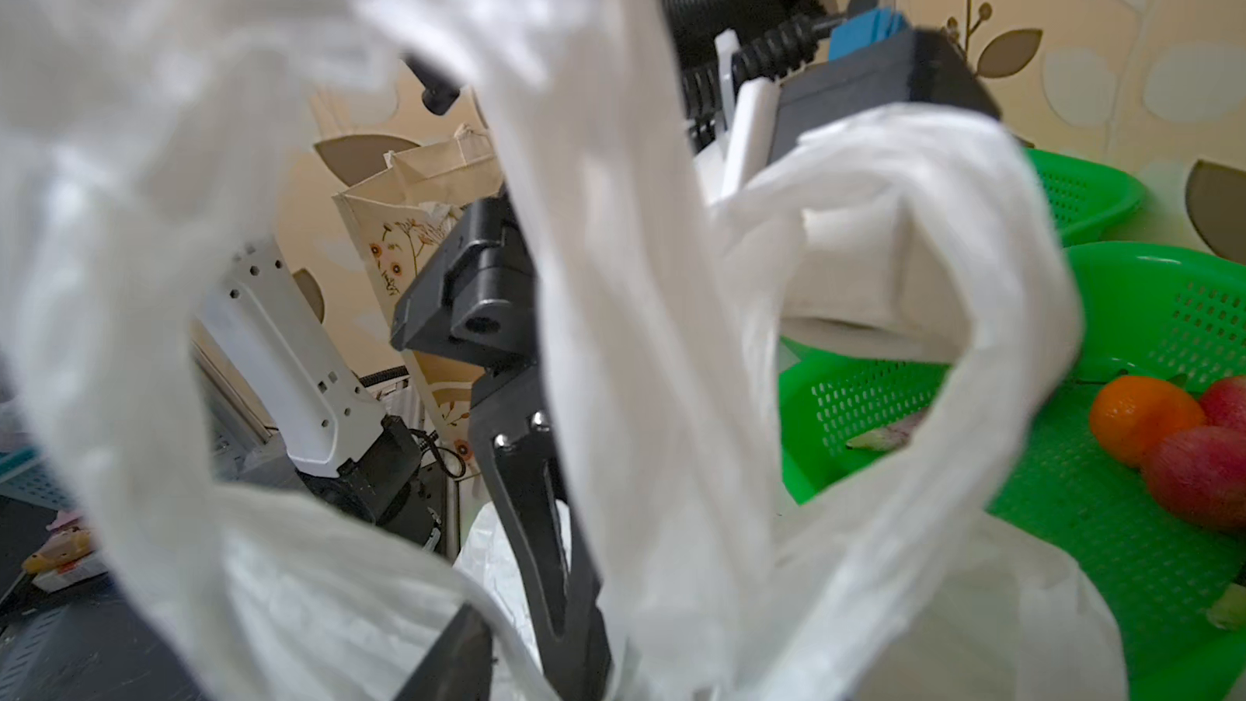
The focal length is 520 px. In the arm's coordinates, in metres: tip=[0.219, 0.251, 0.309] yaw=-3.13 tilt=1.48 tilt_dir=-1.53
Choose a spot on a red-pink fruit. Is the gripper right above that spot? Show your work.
Red-pink fruit: at (1207, 472)
Spot straight below the gripper: below the picture
Error right in the picture ≈ 0.316 m
Error up in the picture ≈ 0.168 m
Picture right, in the arm's axes = (cos(yaw), sin(yaw)) = (cos(-3.13), sin(-3.13)) = (-1.000, -0.012)
Picture up, in the arm's axes = (-sin(yaw), cos(yaw)) = (0.012, -1.000)
Move = error right × picture right + error up × picture up = 0.316 × (-1.000, -0.012) + 0.168 × (0.012, -1.000) = (-0.314, -0.172) m
New position = tip + move = (0.219, 0.251) + (-0.314, -0.172) = (-0.095, 0.079) m
Distance to move = √((-0.314)² + (-0.172)²) = 0.358 m
Lined up (within 0.02 m)? 0.358 ≥ 0.02, so no
